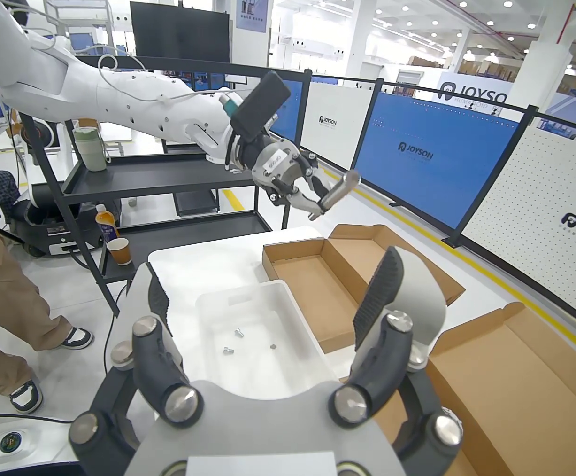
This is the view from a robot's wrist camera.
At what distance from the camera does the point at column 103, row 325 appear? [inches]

36.6 inches

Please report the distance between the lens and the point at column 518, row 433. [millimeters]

319 millimeters

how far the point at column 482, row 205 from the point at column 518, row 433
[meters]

1.733 meters

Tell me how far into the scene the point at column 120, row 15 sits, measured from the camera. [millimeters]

2690 millimeters

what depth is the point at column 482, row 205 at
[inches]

63.3 inches

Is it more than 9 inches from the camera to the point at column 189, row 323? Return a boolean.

True

